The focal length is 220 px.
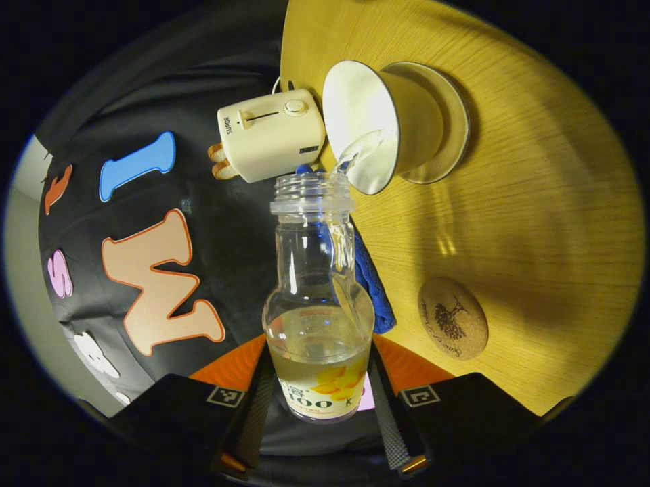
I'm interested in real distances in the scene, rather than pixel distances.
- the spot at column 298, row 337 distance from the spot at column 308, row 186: 7.7 centimeters
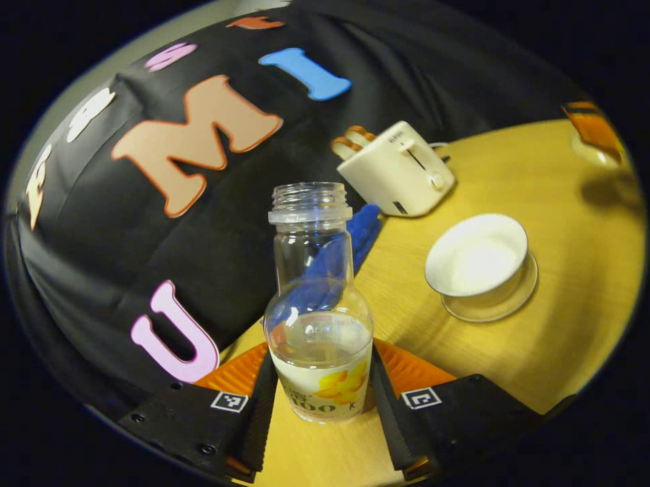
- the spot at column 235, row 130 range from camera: 40.1 centimeters
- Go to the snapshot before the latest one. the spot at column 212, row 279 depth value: 43.6 centimeters
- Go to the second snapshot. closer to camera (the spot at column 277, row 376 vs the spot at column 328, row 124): The spot at column 277, row 376
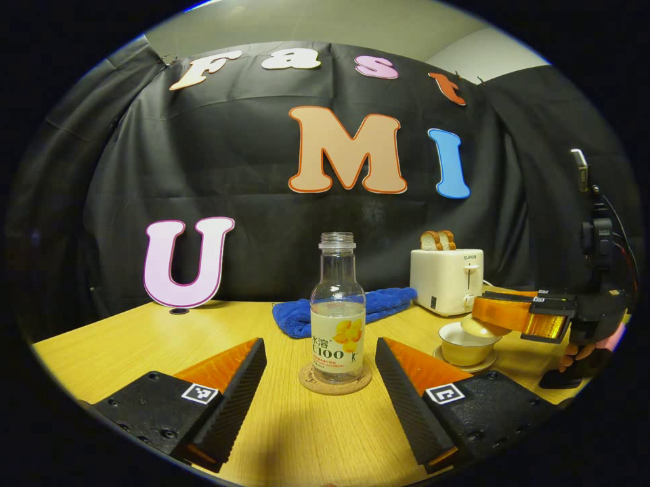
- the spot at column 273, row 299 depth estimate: 53.7 centimeters
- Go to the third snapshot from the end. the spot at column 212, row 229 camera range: 43.8 centimeters
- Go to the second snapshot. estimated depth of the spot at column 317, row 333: 9.6 centimeters
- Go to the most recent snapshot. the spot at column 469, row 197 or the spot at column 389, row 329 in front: The spot at column 389, row 329
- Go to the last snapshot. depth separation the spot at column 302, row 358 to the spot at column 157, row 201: 21.2 centimeters
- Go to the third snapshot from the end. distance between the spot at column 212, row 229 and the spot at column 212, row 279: 12.8 centimeters
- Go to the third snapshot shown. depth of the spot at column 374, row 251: 58.0 centimeters
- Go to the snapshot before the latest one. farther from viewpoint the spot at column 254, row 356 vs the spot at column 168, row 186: The spot at column 168, row 186
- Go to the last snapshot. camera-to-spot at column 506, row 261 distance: 52.1 centimeters
